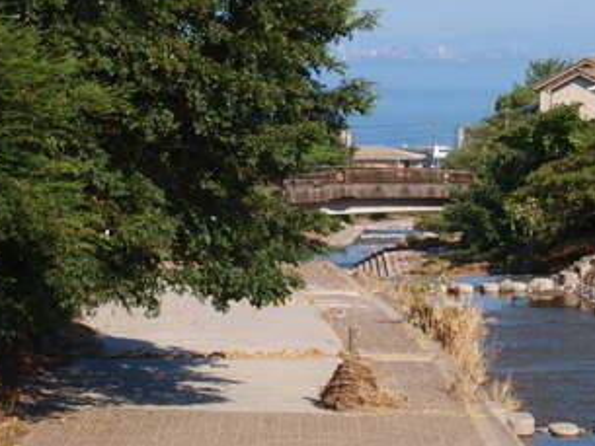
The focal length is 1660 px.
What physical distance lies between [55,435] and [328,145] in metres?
4.91

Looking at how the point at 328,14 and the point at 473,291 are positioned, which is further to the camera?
the point at 473,291

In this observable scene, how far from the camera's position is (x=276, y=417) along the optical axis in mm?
21178

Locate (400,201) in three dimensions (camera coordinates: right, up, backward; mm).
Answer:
(4405, 912, -70745)

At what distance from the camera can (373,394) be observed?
71.9 ft

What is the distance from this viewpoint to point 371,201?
69323mm

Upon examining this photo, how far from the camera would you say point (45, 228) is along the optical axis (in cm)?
1750

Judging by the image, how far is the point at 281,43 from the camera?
65.1ft

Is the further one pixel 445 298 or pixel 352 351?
pixel 445 298

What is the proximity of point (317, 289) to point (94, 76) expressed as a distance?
21737 mm

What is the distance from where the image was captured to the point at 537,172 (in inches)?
2296

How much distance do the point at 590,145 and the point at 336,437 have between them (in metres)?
39.0

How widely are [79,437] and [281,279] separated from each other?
320cm

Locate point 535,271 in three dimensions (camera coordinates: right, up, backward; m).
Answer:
(8.39, -1.73, -58.34)

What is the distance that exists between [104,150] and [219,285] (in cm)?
230

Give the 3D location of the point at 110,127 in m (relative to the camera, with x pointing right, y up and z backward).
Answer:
(-2.22, 1.13, -19.84)

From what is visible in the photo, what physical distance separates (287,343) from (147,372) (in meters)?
4.32

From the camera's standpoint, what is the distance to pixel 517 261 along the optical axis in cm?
6038

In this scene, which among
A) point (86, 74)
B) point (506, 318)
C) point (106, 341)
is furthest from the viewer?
point (506, 318)

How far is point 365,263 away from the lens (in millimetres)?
68359

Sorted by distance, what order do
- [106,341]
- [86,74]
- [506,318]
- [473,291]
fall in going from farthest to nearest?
[473,291] → [506,318] → [106,341] → [86,74]

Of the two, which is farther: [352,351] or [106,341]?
[106,341]

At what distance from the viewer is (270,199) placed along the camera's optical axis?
21157mm
